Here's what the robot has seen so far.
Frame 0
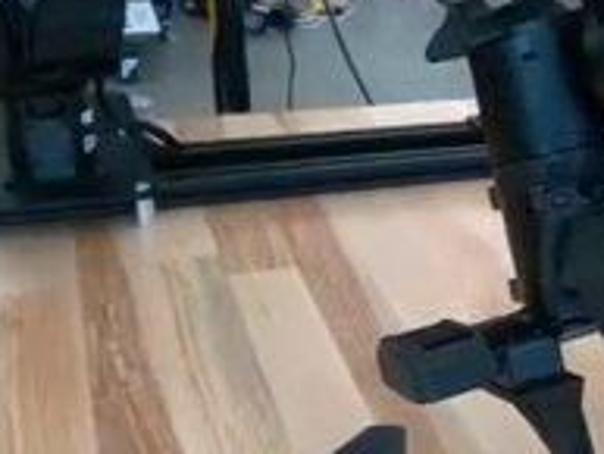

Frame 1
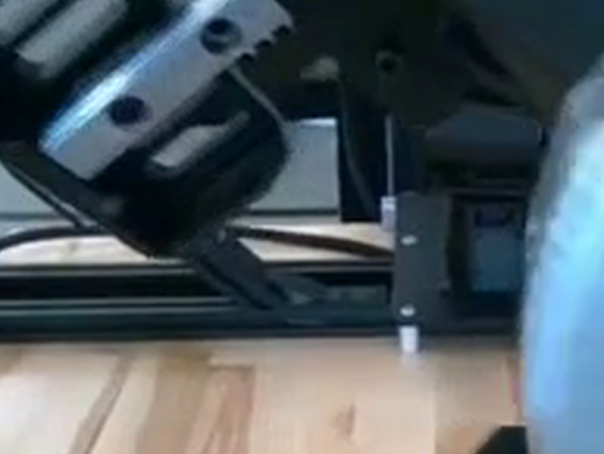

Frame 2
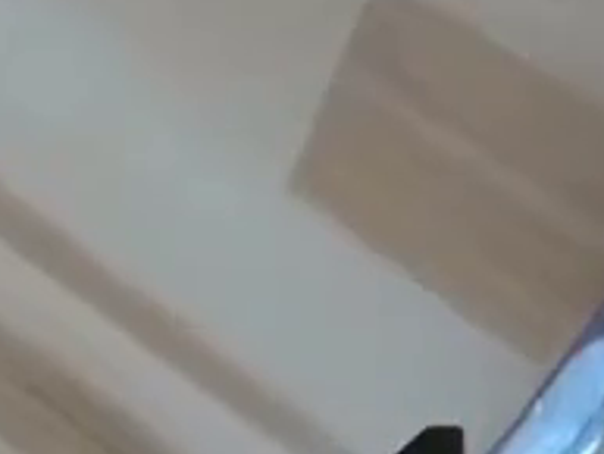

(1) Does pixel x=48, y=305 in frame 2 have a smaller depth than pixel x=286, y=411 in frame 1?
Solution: Yes
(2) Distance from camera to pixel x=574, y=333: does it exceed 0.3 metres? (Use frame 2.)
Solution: No
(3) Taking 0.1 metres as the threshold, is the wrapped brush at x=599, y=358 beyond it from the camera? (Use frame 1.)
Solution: No
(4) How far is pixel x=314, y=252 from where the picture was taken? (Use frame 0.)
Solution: 0.681 metres
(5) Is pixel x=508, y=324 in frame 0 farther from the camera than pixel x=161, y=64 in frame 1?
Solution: Yes
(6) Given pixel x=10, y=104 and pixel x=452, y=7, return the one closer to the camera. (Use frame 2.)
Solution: Pixel x=452, y=7
